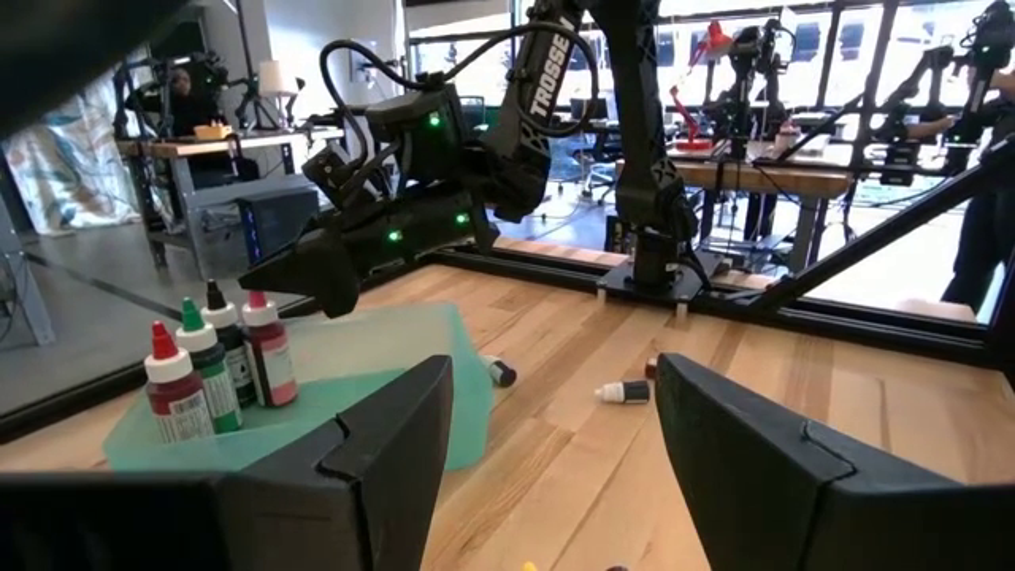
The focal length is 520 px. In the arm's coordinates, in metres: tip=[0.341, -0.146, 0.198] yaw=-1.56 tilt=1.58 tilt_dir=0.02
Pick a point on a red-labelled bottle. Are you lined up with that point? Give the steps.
Red-labelled bottle: pixel (270, 357)
Going straight down, the gripper lands: below the picture
Error right in the picture ~ -0.218 m
Error up in the picture ~ 0.303 m
Picture right, in the arm's axes = (cos(yaw), sin(yaw)) = (cos(-1.56), sin(-1.56)) = (0.011, -1.000)
Picture up, in the arm's axes = (-sin(yaw), cos(yaw)) = (1.000, 0.011)
Move = error right * picture right + error up * picture up = -0.218 * (0.011, -1.000) + 0.303 * (1.000, 0.011) = (0.301, 0.221) m
Target = tip + move = (0.341, -0.146) + (0.301, 0.221) = (0.642, 0.075) m
Distance to move = sqrt(0.301**2 + 0.221**2) = 0.373 m
Lined up (within 0.02 m)? 0.373 >= 0.02, so no
